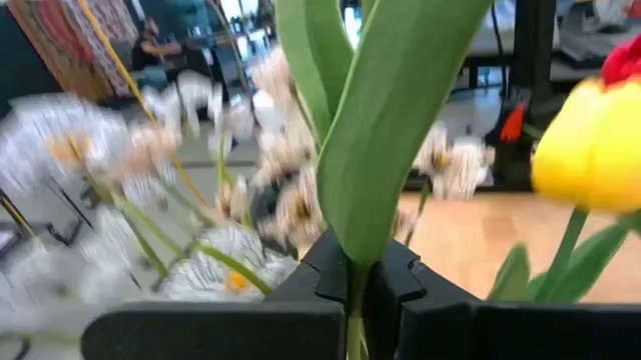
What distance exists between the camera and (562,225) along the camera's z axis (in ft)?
1.59

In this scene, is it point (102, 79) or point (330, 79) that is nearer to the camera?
point (330, 79)

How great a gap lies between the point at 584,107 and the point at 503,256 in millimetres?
393

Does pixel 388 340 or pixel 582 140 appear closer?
pixel 388 340

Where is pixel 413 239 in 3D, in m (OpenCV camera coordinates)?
(0.144, 0.090, 0.520)

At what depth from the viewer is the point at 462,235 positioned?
19.99 inches

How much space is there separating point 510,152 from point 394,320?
574 millimetres

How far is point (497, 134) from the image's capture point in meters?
0.54

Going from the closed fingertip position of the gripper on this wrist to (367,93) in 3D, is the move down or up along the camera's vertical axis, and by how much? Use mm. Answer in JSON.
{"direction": "up", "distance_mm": 37}

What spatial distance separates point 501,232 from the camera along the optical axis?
49.6 cm

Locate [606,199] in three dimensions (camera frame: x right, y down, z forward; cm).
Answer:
(9.8, 0.6, 11.1)

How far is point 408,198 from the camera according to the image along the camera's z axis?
2.053 feet

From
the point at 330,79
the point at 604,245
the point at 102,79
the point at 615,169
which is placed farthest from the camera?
the point at 102,79

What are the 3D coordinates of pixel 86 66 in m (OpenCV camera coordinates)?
(-2.877, -1.426, 3.901)

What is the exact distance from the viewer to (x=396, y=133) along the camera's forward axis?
66mm

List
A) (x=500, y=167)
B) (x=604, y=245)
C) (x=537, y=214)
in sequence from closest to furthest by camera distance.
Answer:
(x=604, y=245)
(x=537, y=214)
(x=500, y=167)

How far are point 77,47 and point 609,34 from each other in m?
4.84

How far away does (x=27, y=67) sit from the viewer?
3276 mm

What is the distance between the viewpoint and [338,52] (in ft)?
0.28

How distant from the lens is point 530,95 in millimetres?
478

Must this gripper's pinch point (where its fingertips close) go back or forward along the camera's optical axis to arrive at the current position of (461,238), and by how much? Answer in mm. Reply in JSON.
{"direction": "forward", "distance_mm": 392}

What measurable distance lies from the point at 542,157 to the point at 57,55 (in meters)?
4.81

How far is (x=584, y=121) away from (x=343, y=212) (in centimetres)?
10.2

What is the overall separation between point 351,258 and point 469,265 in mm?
435

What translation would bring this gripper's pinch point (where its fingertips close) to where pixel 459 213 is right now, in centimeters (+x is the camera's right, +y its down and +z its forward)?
(22.4, 3.2, 44.7)

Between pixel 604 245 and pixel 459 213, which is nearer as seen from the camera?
pixel 604 245

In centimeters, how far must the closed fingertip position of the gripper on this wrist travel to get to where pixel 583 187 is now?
8.5
